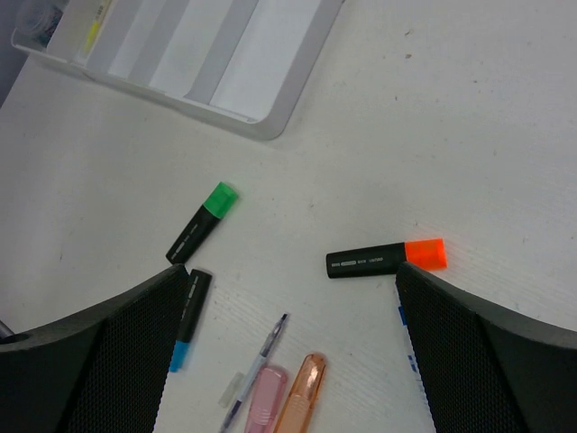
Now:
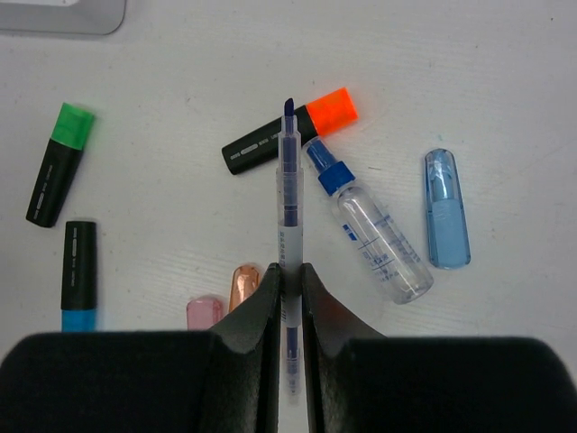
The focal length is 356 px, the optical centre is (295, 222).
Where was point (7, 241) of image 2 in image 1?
[146, 266]
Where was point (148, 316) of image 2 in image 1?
[226, 364]
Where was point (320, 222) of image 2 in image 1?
[389, 341]
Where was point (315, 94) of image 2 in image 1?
[415, 235]
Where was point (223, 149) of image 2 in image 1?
[327, 255]
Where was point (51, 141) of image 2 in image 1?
[202, 206]
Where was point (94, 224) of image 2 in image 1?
[210, 277]
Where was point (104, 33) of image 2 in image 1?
[265, 139]
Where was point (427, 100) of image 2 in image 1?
[513, 270]
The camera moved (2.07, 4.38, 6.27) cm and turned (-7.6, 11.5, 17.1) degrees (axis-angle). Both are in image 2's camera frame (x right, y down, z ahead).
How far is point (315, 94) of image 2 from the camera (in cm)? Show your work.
Same point in image 1: (415, 235)
Lens distortion: small
With the camera's turn undone = (415, 235) rotated by (7.6, -11.5, -17.1) degrees = (333, 164)
Shift in y = 164 - 94 = 70 px
Pixels from centre = 164 - 222 = -58 px
Depth = (focal length · move down - pixels from centre · move ahead) / shift = (356 · 4.38 - (-58) · 6.27) / 70 = (1559.28 - (-363.66)) / 70 = 1922.94 / 70 = 27.5 cm
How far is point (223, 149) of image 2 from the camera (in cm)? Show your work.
Same point in image 1: (327, 255)
Lens distortion: small
With the camera's turn undone = (327, 255) rotated by (7.6, -11.5, -17.1) degrees = (258, 208)
Shift in y = 208 - 149 = 59 px
Pixels from centre = 208 - 222 = -14 px
Depth = (focal length · move down - pixels from centre · move ahead) / shift = (356 · 4.38 - (-14) · 6.27) / 59 = (1559.28 - (-87.78)) / 59 = 1647.06 / 59 = 27.9 cm
